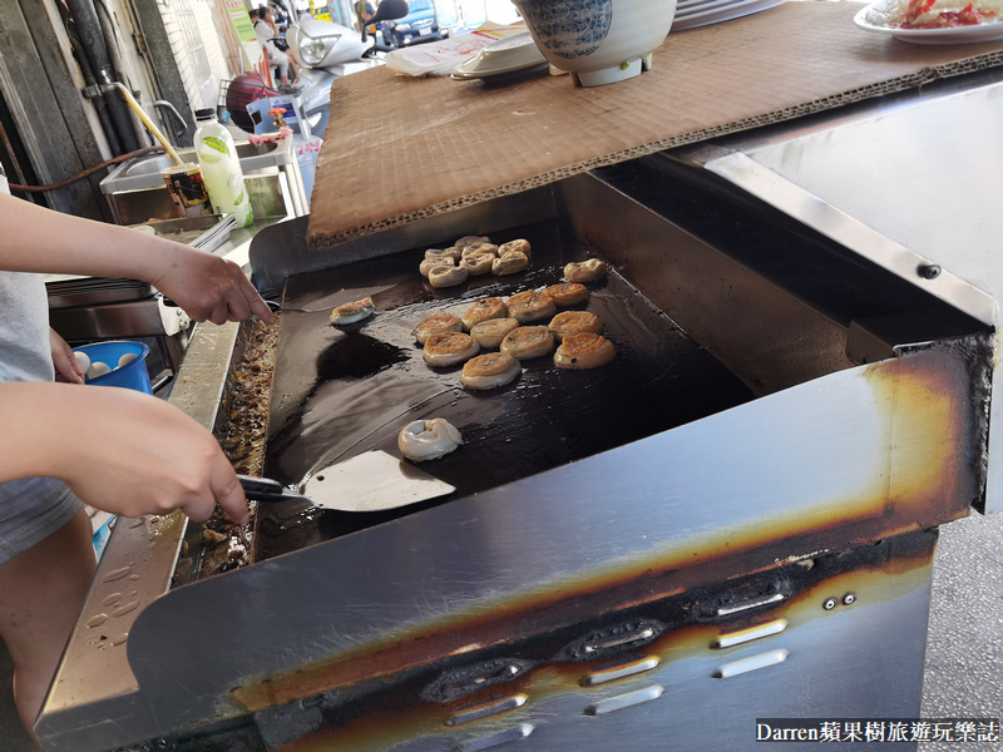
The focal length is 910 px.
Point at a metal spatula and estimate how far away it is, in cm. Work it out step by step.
Location: (355, 485)
Opposite edges: (245, 490), (450, 485)
Span in pixels = √((450 - 245)² + (490 - 485)²) = 205 px
True span ≈ 19.3 cm
Distance from the camera = focal length × true span / span in pixels = 910 × 19.3 / 205 = 85.7 cm
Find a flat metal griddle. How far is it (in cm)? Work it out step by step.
Location: (494, 425)
Opposite edges: (272, 410), (708, 354)
Span in pixels = √((708 - 272)² + (410 - 354)²) = 440 px
True span ≈ 52.8 cm
Distance from the camera = focal length × true span / span in pixels = 910 × 52.8 / 440 = 109.2 cm
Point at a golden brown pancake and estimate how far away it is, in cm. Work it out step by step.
Location: (428, 439)
Opposite edges: (398, 444), (462, 435)
Span in pixels = √((462 - 398)² + (444 - 435)²) = 65 px
True span ≈ 6.9 cm
Distance from the camera = focal length × true span / span in pixels = 910 × 6.9 / 65 = 96.6 cm
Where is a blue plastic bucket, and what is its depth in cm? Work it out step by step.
Location: (123, 372)
Opposite edges: (74, 347), (152, 386)
Span in pixels = √((152 - 74)² + (386 - 347)²) = 87 px
True span ≈ 13.7 cm
Distance from the camera = focal length × true span / span in pixels = 910 × 13.7 / 87 = 143.3 cm
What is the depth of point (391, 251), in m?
1.580
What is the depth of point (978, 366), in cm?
73.4
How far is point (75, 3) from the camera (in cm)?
243.0
